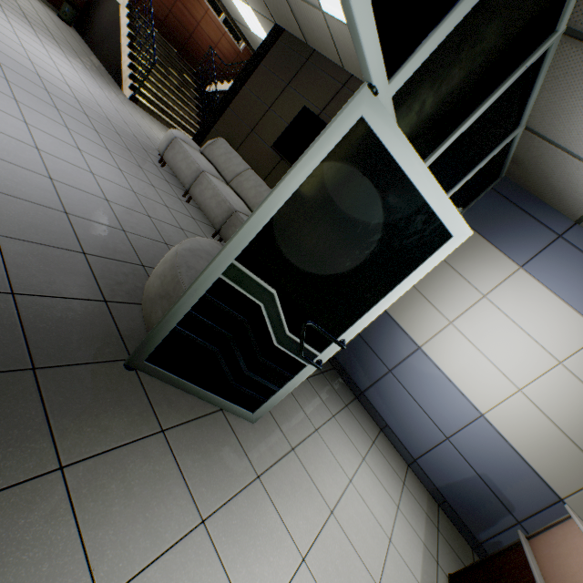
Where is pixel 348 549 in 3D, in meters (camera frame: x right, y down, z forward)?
(0.39, 1.78, 2.01)

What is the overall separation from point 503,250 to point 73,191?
469cm

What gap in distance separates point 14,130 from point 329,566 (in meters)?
4.40

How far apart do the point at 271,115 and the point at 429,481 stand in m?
6.24

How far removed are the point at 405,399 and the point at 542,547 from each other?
1743mm

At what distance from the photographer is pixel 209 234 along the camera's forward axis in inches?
181

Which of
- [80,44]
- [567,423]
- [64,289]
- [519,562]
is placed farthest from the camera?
[80,44]

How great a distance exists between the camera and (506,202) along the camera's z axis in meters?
3.57

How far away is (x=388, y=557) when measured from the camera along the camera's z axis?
2.23m

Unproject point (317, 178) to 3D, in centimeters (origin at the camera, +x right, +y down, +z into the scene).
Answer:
(13, -56, 143)

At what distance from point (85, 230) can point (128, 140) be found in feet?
11.6

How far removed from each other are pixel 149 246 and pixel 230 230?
1503 millimetres

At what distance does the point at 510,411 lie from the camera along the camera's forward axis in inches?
131

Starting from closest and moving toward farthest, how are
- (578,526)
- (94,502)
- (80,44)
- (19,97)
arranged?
1. (94,502)
2. (578,526)
3. (19,97)
4. (80,44)

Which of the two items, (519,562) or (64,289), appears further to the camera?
(519,562)

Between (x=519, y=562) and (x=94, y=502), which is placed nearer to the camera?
(x=94, y=502)

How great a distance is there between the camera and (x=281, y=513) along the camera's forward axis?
183 cm

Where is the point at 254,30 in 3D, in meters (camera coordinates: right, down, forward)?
(-0.88, -6.22, 6.95)

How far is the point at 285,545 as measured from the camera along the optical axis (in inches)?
66.6

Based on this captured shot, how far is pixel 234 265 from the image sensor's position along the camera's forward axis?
5.17 feet

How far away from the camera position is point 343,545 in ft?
6.58

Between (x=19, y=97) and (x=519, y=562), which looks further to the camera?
(x=19, y=97)

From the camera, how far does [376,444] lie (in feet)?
11.4
